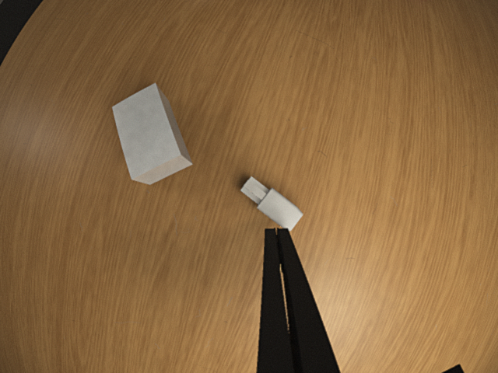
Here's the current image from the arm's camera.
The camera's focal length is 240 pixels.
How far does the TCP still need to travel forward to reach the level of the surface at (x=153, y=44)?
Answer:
3.7 inches
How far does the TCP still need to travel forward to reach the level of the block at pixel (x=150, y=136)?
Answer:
0.7 inches
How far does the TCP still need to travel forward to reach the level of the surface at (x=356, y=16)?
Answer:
4.5 inches
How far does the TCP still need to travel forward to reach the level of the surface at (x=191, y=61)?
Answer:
3.1 inches
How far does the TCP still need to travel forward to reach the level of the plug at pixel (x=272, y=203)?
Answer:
0.4 inches
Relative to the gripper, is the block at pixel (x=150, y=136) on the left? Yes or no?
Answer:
yes
